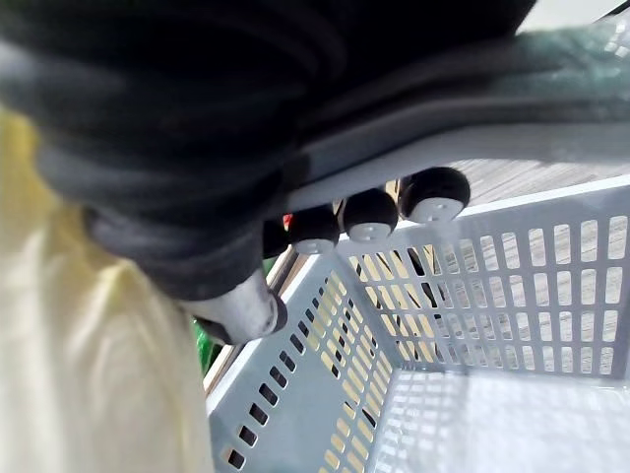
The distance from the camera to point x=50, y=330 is 10 cm.
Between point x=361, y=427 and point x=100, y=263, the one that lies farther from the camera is point x=361, y=427.
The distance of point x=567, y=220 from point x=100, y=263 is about 26 cm.
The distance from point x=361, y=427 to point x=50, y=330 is 29 cm.
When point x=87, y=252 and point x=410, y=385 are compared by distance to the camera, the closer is point x=87, y=252.
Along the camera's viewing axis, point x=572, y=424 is 25 cm out.
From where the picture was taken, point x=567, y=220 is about 19 cm away.
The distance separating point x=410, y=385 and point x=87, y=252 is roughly 34 cm.
